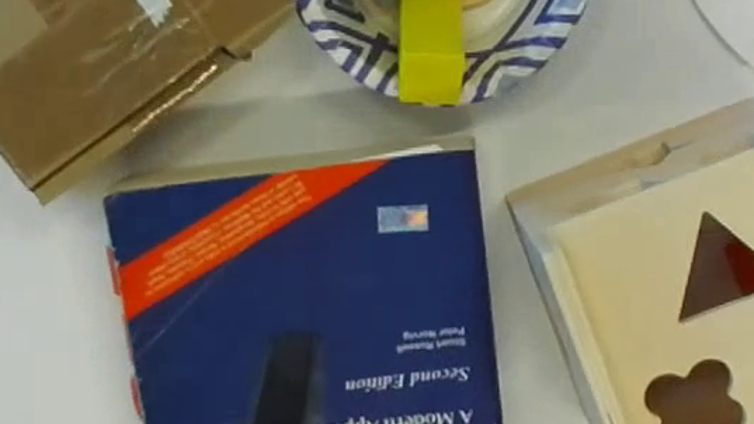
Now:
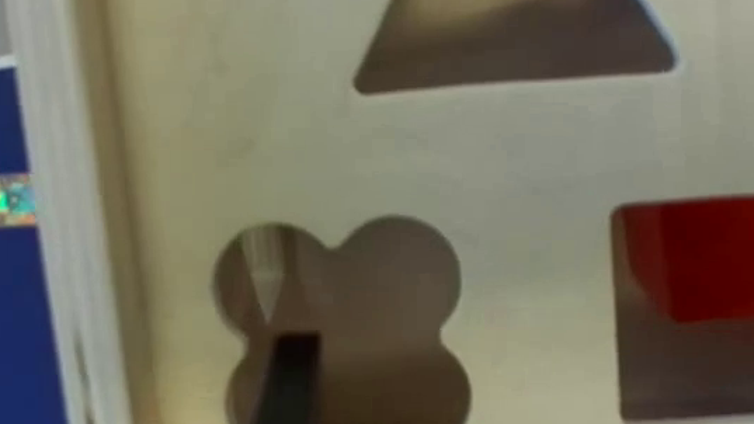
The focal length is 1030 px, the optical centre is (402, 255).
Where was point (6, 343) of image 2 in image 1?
[398, 288]
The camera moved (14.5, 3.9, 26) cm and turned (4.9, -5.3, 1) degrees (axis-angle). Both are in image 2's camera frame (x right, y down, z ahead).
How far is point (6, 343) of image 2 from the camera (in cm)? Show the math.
Match in image 1: (398, 288)
Lens distortion: small
With the camera's turn undone = (398, 288) rotated by (-4.9, 5.3, -1) degrees = (495, 376)
Shift in x = 495 - 6 = 489 px
Pixels from centre = 495 - 402 = 93 px
Depth = (focal length * move right - pixels from centre * move ahead) / shift = (1030 * 14.5 - 93 * 26) / 489 = (14935 - 2418) / 489 = 12517 / 489 = 25.6 cm
